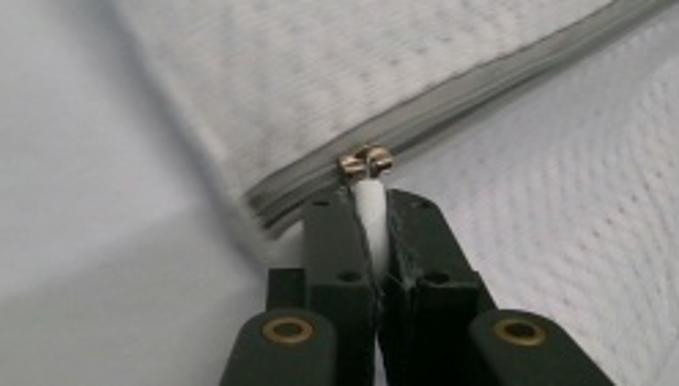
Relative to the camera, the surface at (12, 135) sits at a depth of 10.6 cm.
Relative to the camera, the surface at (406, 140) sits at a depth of 15.1 cm.
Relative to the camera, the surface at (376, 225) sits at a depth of 10.1 cm.
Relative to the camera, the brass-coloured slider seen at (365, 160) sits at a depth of 13.2 cm.
